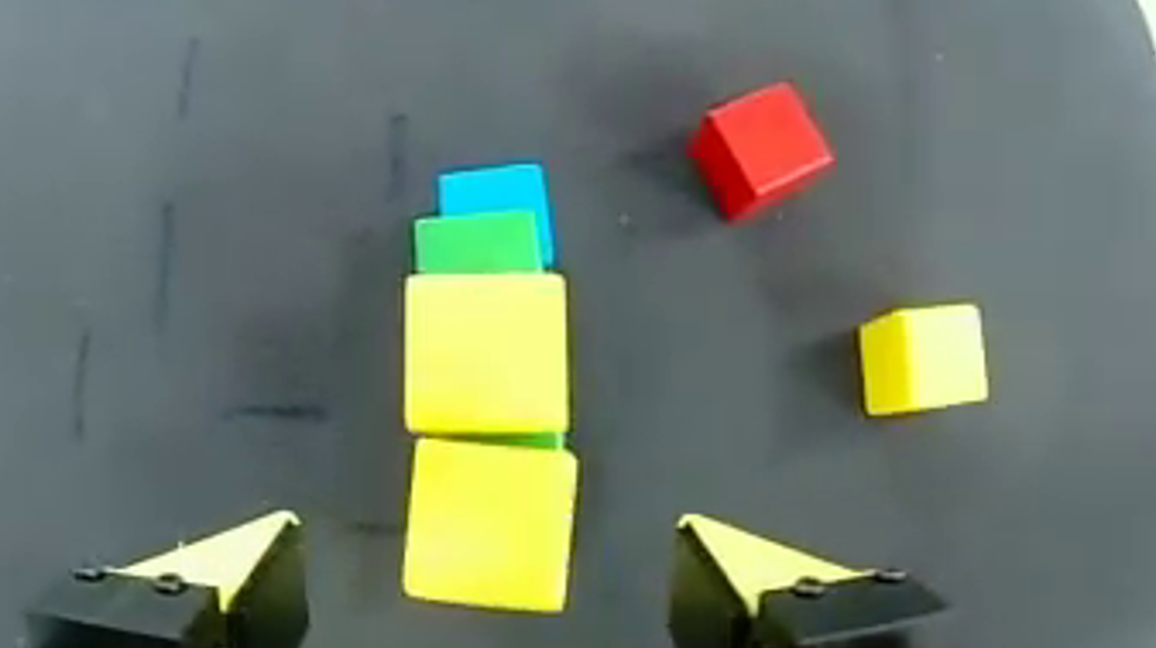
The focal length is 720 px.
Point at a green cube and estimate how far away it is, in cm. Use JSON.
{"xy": [495, 241], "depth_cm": 17.3}
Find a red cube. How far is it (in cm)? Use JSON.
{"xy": [763, 145], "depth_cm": 20.8}
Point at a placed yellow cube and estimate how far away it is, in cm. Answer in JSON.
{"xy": [921, 358], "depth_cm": 18.8}
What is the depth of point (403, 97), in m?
0.250
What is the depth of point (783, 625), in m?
0.067
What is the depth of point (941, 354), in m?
0.188
